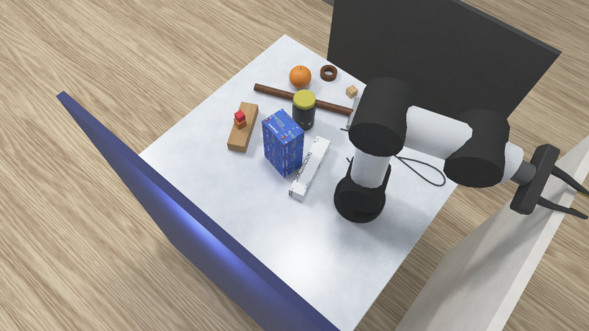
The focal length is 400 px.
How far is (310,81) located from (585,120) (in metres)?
1.679

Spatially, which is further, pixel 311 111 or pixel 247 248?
pixel 311 111

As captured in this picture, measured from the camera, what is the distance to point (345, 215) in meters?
1.058

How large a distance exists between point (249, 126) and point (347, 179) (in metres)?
0.355

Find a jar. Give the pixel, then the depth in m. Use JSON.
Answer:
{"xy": [304, 109], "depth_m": 1.114}

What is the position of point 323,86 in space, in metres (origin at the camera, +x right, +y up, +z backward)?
(0.094, 0.255, -1.298)

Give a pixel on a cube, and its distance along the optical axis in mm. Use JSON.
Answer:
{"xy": [351, 92], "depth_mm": 1256}

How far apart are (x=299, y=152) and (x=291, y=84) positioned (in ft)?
1.057

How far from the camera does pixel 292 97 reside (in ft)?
4.090

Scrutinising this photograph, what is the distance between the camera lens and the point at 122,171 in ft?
3.276

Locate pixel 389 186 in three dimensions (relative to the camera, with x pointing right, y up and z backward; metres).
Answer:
(0.268, -0.060, -1.128)

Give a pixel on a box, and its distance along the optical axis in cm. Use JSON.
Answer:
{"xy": [283, 142], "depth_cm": 98.2}

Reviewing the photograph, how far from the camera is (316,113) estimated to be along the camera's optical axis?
49.08 inches

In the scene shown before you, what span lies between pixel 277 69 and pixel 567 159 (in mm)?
854

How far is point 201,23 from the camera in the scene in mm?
2369

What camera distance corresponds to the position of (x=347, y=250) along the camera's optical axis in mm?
1037

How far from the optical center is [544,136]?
2.032 meters

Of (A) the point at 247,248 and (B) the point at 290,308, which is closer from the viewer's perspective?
(B) the point at 290,308

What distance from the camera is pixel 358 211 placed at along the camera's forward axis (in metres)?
1.053

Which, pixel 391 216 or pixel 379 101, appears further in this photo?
pixel 391 216
